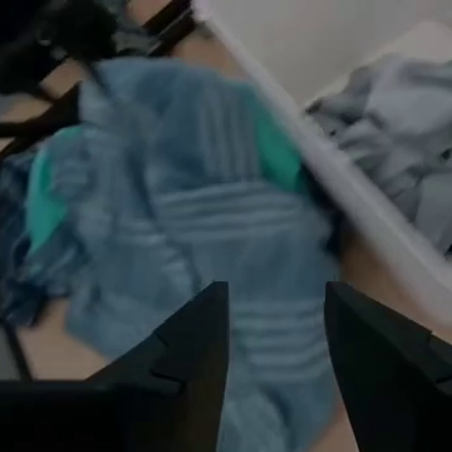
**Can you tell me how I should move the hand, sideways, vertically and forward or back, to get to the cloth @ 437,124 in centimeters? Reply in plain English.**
Looks like 17.9 cm right, 1.3 cm up and 29.9 cm forward.

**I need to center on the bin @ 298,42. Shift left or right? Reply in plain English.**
From what I can see, right.

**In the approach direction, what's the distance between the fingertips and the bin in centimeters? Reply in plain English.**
Looks like 42.1 cm.

